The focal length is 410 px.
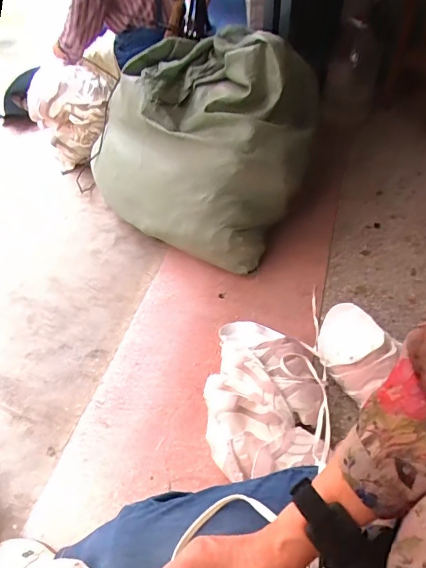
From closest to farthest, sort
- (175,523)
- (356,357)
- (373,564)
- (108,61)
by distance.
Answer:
(373,564), (175,523), (356,357), (108,61)

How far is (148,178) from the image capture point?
114.3cm

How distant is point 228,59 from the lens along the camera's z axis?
1.14 m

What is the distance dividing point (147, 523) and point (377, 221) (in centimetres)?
131.6

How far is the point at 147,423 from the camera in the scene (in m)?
0.96

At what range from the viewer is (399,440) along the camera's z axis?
313 millimetres

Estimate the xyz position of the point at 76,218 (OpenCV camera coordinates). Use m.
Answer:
(-0.533, -0.254, 1.595)

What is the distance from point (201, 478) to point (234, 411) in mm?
194

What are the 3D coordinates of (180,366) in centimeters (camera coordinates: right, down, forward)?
(-8.5, 21.5, 106.8)

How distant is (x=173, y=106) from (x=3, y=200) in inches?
42.54

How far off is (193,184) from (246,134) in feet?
0.73

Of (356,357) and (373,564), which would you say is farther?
(356,357)

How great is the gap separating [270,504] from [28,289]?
44.90 inches

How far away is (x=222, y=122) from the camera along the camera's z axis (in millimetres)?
1090

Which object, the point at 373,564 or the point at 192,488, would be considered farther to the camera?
the point at 192,488

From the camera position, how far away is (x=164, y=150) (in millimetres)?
1183

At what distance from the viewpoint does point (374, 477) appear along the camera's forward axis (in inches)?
12.38

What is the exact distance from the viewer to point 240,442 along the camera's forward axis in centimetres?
80.7

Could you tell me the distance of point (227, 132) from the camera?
1.11 meters

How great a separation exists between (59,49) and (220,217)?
108.5 cm

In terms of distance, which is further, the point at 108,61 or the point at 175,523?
the point at 108,61

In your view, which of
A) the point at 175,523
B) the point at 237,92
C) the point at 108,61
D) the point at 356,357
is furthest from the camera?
the point at 108,61

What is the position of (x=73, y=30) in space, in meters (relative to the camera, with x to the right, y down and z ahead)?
(-0.480, -0.869, 1.406)
